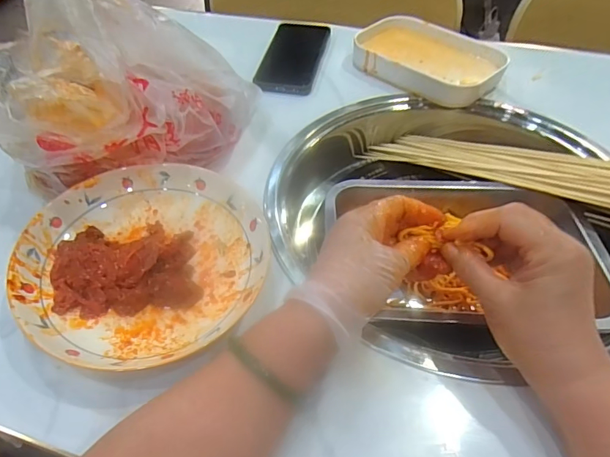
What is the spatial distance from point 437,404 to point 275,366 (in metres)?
0.137

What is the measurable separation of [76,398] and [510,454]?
0.332 metres

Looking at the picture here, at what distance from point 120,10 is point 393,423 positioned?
46.1cm

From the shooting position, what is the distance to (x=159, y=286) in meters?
0.368

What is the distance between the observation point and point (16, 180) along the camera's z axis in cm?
48.6

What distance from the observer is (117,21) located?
445mm

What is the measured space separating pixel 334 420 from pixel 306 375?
0.204ft

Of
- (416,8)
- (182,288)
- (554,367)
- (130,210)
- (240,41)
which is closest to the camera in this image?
(554,367)

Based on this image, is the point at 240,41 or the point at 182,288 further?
the point at 240,41

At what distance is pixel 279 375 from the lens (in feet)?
0.931

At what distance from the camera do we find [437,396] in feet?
1.118

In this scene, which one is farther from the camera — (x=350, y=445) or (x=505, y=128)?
(x=505, y=128)

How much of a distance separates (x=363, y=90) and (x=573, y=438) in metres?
0.479

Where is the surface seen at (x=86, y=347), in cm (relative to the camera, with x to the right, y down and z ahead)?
(-18.1, 9.8, 32.9)

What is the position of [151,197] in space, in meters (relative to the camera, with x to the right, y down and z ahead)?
(-0.165, -0.032, 0.453)

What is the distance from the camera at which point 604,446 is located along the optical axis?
282 mm

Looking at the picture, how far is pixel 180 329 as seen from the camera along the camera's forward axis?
356 millimetres

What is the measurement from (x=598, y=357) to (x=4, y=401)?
17.40 inches

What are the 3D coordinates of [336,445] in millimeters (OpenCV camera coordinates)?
(22, 162, 314)

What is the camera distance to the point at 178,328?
0.357 m

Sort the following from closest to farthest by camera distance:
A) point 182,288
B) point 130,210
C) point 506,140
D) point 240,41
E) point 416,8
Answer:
point 182,288
point 130,210
point 506,140
point 240,41
point 416,8

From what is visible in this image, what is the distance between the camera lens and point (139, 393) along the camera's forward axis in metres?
0.330

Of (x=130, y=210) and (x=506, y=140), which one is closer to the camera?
(x=130, y=210)
